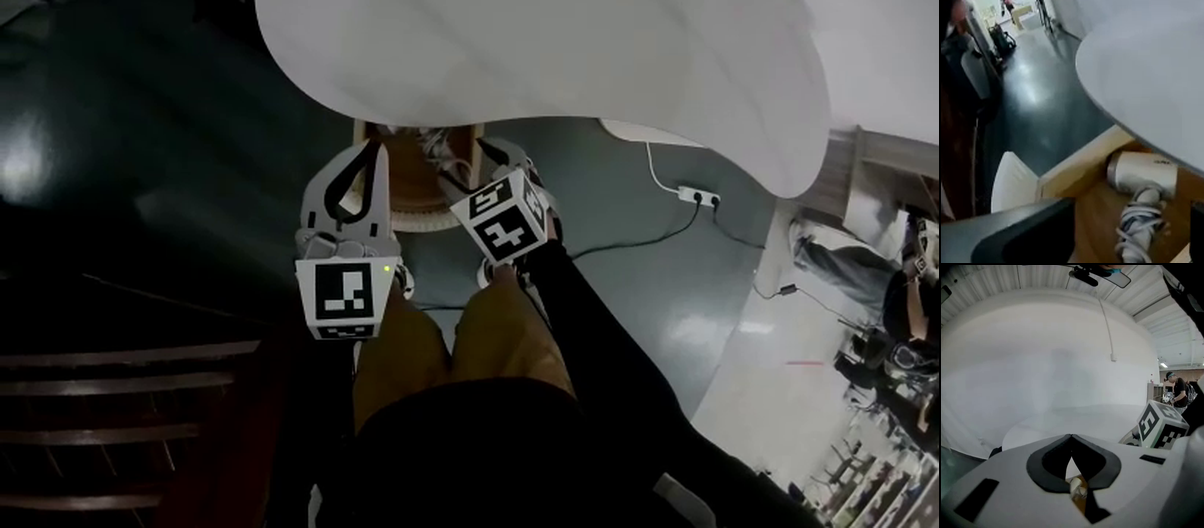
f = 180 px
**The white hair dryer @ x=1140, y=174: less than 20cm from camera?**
nope

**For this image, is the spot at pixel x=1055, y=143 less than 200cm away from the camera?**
yep

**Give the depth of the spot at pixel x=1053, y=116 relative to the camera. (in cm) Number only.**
159

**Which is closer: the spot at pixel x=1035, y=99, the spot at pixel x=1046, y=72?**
spot at pixel x=1035, y=99

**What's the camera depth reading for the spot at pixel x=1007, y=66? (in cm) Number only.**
260

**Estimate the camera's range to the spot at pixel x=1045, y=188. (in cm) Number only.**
30

